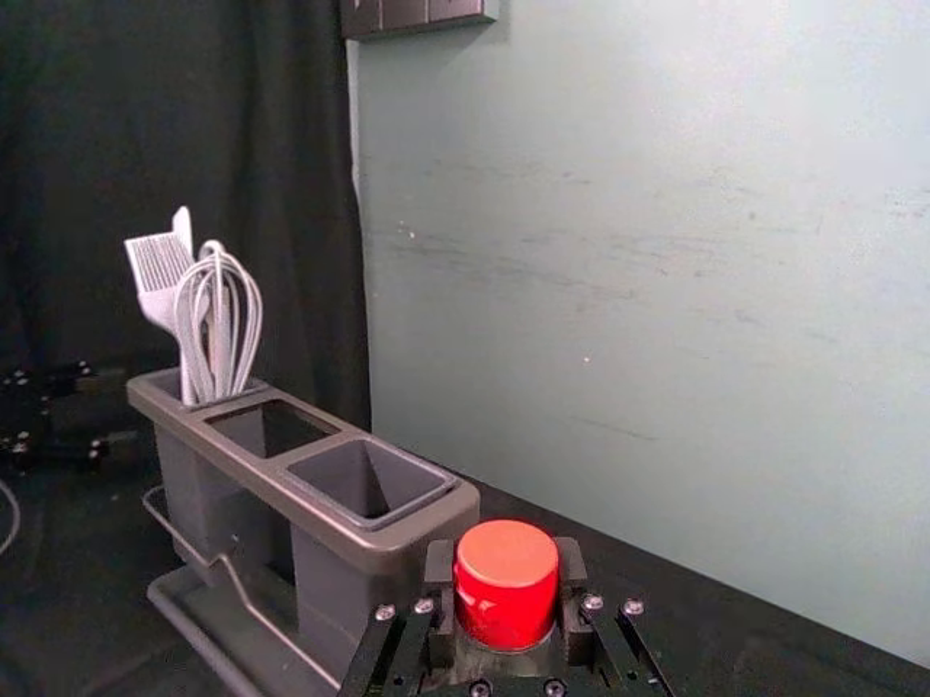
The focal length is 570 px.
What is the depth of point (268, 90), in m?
0.85
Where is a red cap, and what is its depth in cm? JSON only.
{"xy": [506, 583], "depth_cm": 13.2}
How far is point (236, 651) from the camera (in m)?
0.34
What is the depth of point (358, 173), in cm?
98.2
